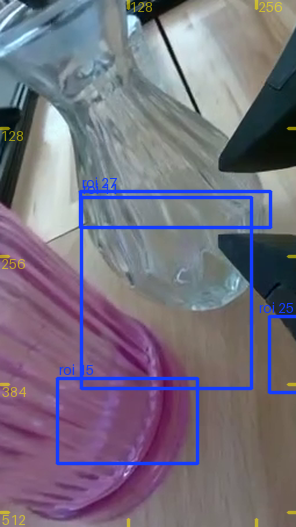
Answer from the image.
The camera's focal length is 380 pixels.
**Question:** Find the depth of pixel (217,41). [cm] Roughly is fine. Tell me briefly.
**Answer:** 37 cm.

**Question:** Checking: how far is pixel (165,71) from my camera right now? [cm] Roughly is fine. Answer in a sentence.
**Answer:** I'd say 39 cm.

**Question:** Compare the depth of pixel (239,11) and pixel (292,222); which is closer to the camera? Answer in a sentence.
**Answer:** I'd say pixel (292,222).

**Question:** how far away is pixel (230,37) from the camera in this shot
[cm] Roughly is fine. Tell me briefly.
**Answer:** Looks like 37 cm.

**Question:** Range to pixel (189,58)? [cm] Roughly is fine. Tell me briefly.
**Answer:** Close to 38 cm.

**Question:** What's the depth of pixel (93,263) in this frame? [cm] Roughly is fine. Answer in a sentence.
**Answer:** It's roughly 27 cm from the lens.

